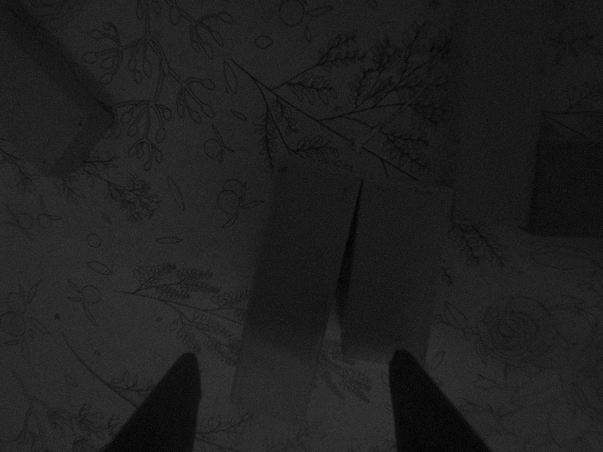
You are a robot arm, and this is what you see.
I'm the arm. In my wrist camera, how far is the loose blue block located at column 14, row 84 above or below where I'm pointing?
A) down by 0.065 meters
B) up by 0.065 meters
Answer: B)
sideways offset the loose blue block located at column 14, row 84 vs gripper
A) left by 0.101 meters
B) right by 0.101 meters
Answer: A)
